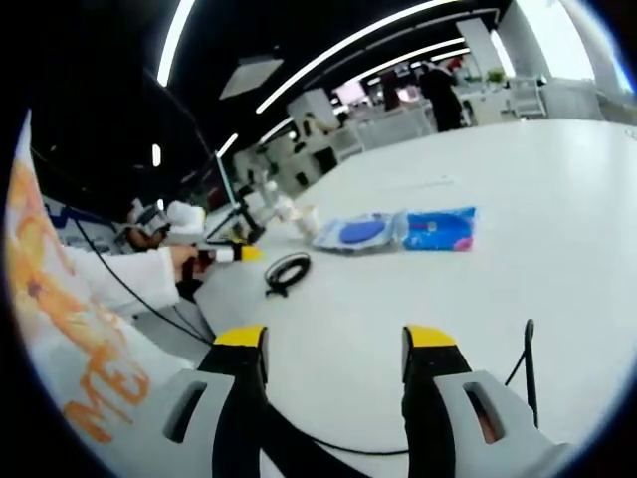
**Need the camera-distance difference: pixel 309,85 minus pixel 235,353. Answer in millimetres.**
Depth difference is 3575 mm.

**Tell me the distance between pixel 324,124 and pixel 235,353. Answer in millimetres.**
approx 3735 mm

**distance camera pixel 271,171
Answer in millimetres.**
The camera is 4547 mm from pixel 271,171.

